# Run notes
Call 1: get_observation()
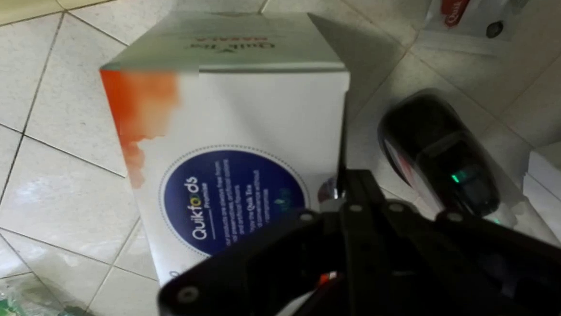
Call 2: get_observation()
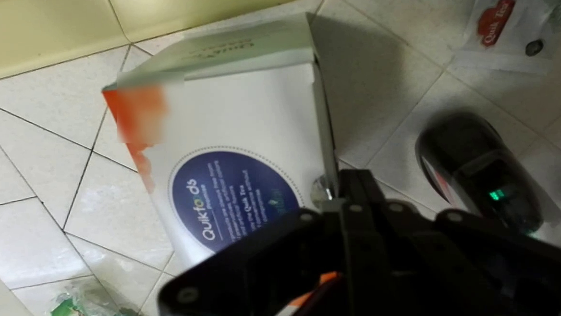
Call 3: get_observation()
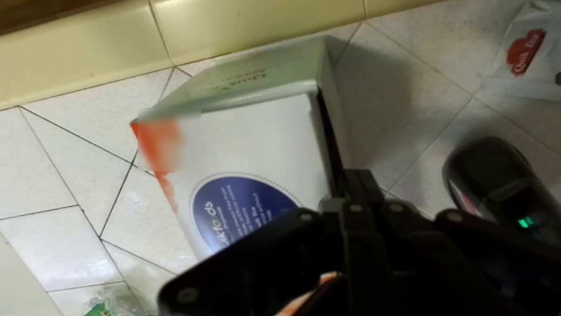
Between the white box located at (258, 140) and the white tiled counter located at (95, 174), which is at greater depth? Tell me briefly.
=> The white tiled counter.
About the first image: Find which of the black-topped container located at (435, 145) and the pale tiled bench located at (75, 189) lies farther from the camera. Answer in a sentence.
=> That would be the pale tiled bench.
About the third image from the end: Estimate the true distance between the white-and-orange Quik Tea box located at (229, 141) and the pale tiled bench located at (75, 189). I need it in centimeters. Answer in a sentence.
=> The distance is about 23.7 cm.
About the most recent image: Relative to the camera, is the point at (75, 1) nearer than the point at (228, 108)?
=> no
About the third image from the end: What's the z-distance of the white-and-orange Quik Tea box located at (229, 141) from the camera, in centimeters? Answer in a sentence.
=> Its depth is about 14.0 cm.
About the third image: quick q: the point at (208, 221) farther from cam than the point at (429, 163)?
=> no
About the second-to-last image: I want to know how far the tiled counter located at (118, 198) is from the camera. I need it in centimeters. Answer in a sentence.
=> The tiled counter located at (118, 198) sits about 34.5 cm away.
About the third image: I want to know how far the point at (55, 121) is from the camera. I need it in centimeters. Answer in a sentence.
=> That's 32.4 cm.
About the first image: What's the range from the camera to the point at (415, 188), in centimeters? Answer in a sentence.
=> Its depth is about 26.2 cm.
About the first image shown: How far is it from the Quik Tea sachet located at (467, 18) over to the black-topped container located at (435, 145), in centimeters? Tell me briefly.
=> ~10.3 cm
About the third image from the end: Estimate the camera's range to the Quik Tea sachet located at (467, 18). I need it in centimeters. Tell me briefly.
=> Roughly 25.1 cm.
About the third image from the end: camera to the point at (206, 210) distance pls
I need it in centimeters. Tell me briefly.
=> Somewhere near 15.8 cm.
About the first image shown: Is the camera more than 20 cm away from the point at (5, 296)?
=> yes
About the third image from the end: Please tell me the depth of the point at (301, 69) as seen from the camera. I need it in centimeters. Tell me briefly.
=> Depth: 12.8 cm.
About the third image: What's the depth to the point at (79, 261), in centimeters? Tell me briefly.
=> Somewhere near 40.6 cm.
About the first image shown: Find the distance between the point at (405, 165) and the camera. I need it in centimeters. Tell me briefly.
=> About 24.9 cm from the camera.
